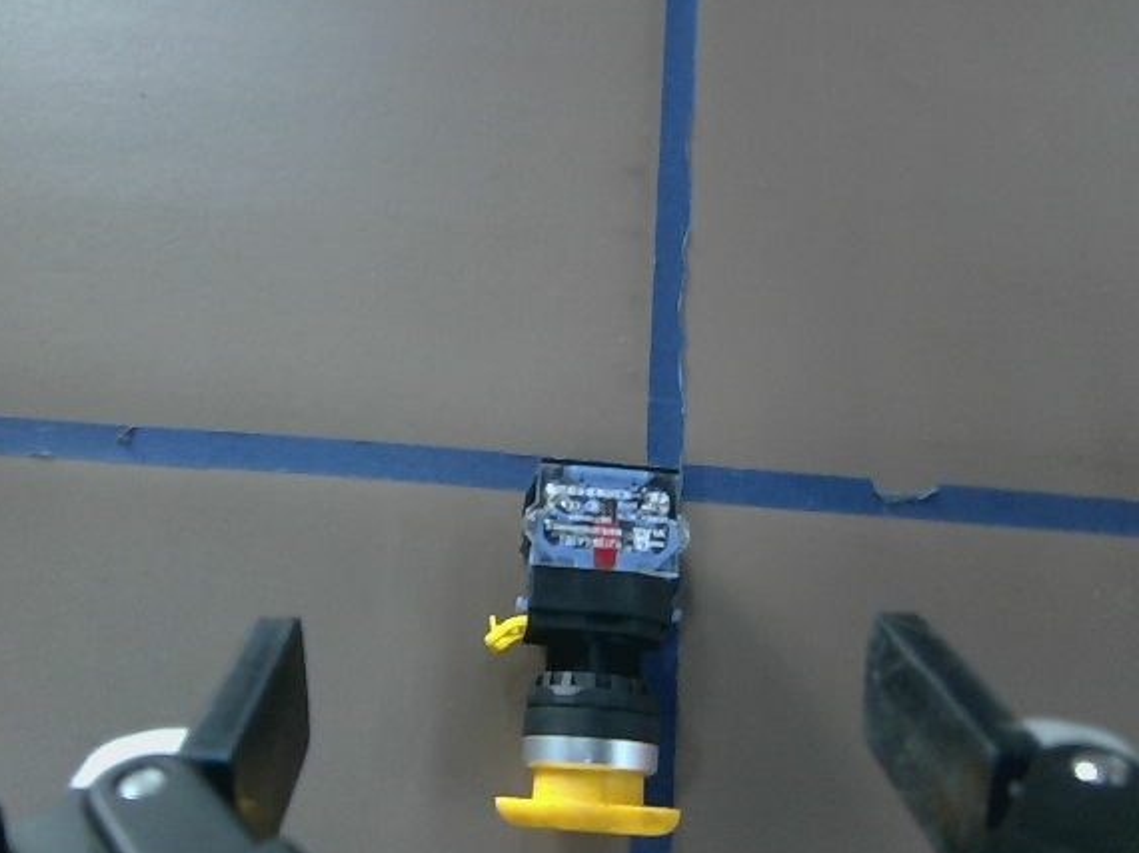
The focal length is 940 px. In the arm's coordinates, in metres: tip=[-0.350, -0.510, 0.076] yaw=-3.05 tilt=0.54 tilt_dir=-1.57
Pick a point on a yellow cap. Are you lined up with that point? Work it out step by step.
Yellow cap: at (572, 798)
Where the gripper would land: (564, 665)
Error right in the image: about 0.002 m
Error up in the image: about -0.026 m
Image right, in the arm's axes = (cos(yaw), sin(yaw)) = (cos(-3.05), sin(-3.05)) = (-0.996, -0.091)
Image up, in the arm's axes = (-sin(yaw), cos(yaw)) = (0.091, -0.996)
Move = error right * image right + error up * image up = 0.002 * (-0.996, -0.091) + (-0.026) * (0.091, -0.996) = (-0.004, 0.026) m
Goal = tip + move = (-0.350, -0.510) + (-0.004, 0.026) = (-0.354, -0.484) m
Length of the move = sqrt((-0.004)^2 + 0.026^2) = 0.026 m
Lined up (within 0.02 m)? 0.026 >= 0.02, so no
